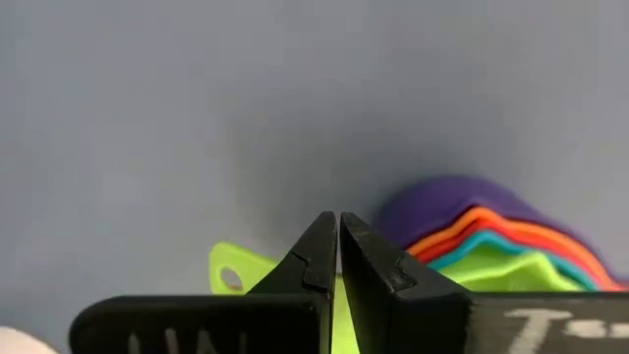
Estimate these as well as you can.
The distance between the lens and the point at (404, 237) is 0.141 m.
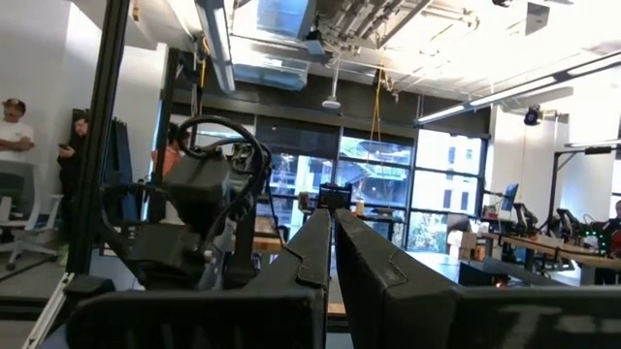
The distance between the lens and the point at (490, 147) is 4.763 m.
